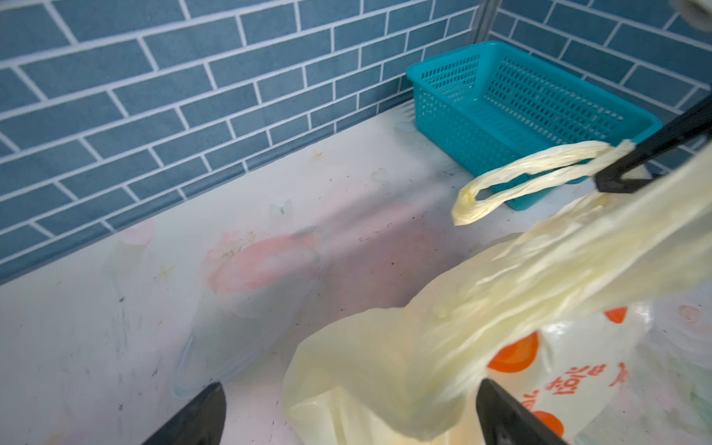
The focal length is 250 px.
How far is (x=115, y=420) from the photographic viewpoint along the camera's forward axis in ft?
0.86

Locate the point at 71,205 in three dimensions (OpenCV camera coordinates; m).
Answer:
(-0.425, -0.025, 0.372)

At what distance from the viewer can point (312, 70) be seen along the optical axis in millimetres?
490

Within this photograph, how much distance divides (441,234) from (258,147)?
0.38m

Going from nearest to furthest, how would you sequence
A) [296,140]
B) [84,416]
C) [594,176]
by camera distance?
[594,176], [84,416], [296,140]

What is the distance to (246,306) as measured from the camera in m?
0.34

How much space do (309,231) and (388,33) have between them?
42.0 cm

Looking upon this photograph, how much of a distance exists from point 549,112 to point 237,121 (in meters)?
0.63

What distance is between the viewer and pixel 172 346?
310 millimetres

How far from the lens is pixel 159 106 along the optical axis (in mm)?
372

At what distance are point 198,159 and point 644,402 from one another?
0.71 metres

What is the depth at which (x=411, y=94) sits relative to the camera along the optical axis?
709mm

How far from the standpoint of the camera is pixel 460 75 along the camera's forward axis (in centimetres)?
61.4

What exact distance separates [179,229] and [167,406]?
0.807ft

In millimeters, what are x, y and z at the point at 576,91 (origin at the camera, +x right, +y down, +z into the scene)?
(425, -234, 524)

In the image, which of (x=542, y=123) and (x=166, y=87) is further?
(x=542, y=123)

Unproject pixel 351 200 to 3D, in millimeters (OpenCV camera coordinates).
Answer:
(-9, -34, 464)

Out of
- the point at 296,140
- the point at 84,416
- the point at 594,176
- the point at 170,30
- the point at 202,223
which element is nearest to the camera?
the point at 594,176

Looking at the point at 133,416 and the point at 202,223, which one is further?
the point at 202,223

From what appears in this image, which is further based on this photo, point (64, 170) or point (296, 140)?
point (296, 140)

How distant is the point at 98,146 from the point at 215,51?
0.20 meters

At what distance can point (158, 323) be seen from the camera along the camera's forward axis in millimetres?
326

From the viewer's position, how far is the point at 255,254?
0.39m
